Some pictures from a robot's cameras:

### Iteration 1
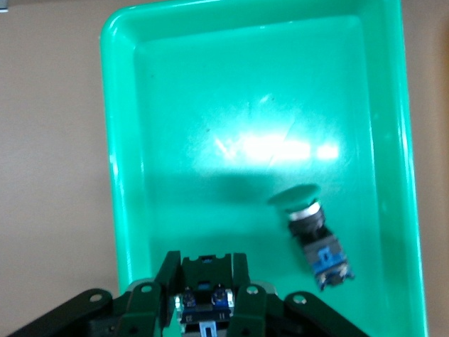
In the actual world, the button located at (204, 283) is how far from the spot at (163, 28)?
Roughly 8.7 inches.

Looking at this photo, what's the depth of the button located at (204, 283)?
Roughly 5.3 inches.

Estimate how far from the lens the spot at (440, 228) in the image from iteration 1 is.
Roughly 9.2 inches.


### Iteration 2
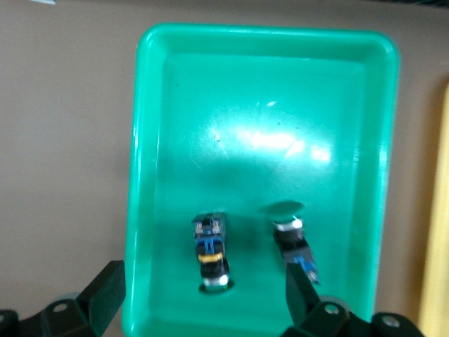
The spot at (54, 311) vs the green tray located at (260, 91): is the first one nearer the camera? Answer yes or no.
Yes.

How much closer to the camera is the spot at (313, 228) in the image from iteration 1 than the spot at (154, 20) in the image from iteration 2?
3.0 inches.

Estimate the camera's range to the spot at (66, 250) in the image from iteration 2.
Roughly 12.1 inches.

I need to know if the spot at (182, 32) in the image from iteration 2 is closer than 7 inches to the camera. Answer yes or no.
No.

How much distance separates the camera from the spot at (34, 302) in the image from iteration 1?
Roughly 10.7 inches.

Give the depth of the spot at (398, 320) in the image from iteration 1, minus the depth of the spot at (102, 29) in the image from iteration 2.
-2.6 inches.

